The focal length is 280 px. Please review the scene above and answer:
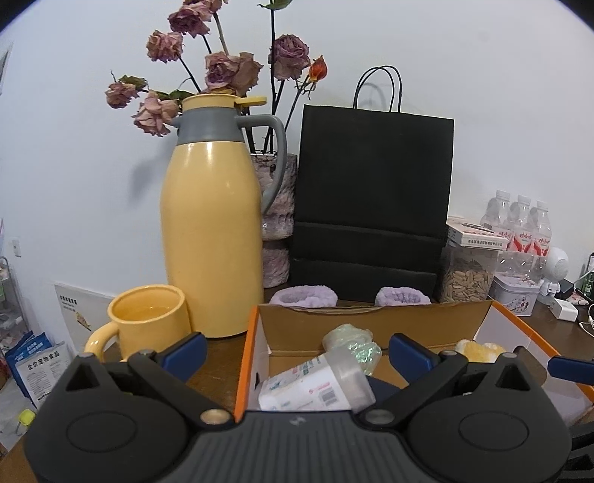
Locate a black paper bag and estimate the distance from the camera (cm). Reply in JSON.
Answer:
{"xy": [373, 200], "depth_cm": 43.9}

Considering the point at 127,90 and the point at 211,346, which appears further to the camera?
the point at 127,90

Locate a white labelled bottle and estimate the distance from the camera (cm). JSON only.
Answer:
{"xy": [316, 384], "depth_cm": 16.8}

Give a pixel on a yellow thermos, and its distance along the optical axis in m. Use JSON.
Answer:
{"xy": [211, 238], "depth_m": 0.318}

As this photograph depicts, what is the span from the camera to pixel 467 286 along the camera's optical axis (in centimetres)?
42.7

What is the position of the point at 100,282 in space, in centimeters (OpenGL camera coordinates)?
(-63.9, -11.7, -73.5)

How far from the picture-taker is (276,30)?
47.7 centimetres

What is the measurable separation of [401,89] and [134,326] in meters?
0.58

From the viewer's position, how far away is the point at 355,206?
0.45m

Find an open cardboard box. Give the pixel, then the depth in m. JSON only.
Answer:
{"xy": [373, 317], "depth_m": 0.310}

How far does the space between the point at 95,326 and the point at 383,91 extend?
1.12 metres

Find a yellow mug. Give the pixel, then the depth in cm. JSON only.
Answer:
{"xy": [147, 320], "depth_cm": 24.5}

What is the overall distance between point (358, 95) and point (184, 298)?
48.0 cm

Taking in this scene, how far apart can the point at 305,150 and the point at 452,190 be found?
31.6cm

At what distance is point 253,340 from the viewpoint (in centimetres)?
24.1

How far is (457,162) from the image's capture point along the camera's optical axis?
491 mm

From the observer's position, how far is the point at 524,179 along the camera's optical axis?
1.513ft

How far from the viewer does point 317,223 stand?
0.47m

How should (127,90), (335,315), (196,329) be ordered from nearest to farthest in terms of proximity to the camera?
1. (335,315)
2. (196,329)
3. (127,90)

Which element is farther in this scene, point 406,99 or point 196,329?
point 406,99

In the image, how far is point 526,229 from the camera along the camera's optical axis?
17.84 inches

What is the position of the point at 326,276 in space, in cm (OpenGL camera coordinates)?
(5.1, -6.0, -47.8)
